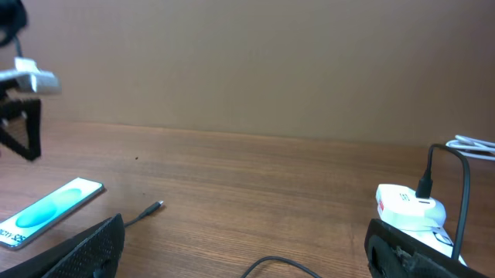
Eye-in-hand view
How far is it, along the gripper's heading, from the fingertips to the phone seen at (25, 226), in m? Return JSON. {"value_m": 0.19}
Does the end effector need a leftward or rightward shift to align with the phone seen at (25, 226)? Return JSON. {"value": "left"}
